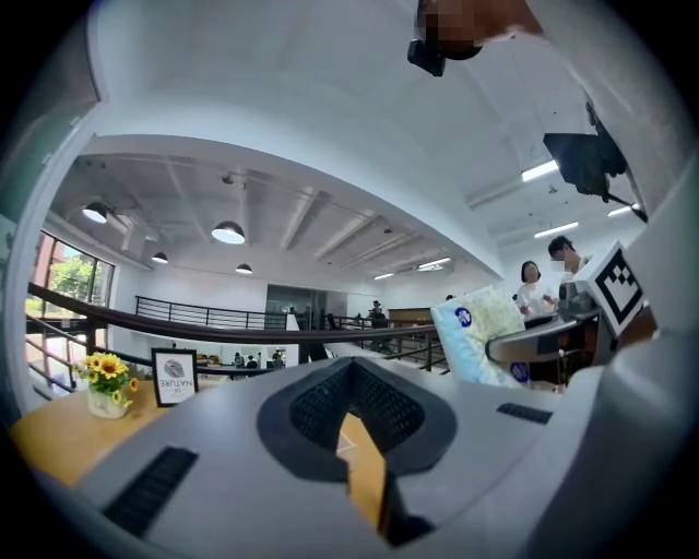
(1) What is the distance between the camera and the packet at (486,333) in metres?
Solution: The depth of the packet at (486,333) is 0.13 metres.
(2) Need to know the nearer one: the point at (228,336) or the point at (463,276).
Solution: In the depth comparison of the point at (228,336) and the point at (463,276), the closer one is the point at (228,336).
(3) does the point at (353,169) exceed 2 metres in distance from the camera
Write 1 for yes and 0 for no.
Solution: 0
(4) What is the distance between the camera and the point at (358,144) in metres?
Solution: The camera depth at the point at (358,144) is 1.36 metres.
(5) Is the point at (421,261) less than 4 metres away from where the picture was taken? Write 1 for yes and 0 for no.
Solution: 0
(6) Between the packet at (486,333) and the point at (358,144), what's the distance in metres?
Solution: The point at (358,144) lies at a distance from the packet at (486,333) of about 1.84 metres.
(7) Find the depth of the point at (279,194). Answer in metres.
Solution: The point at (279,194) is at a depth of 2.97 metres.
